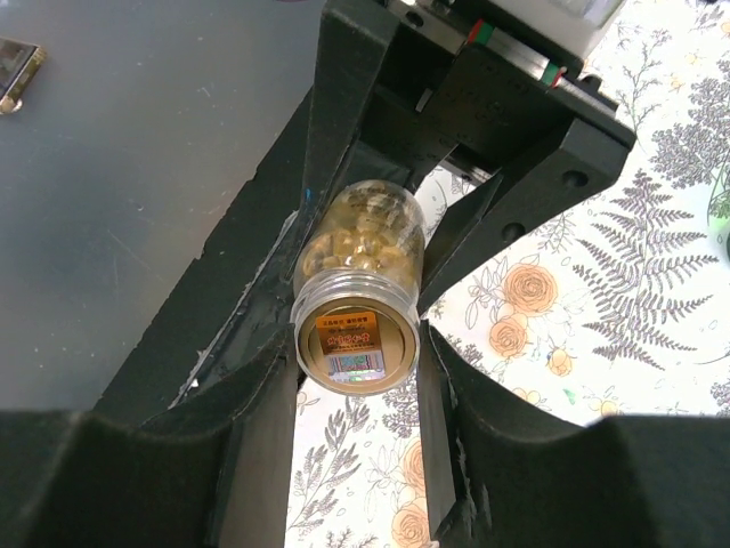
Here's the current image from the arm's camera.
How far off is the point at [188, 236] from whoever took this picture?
around 373 millimetres

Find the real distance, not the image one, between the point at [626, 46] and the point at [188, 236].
around 414 millimetres

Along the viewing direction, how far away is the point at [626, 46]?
around 389 millimetres

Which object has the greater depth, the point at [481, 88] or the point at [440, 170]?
the point at [440, 170]

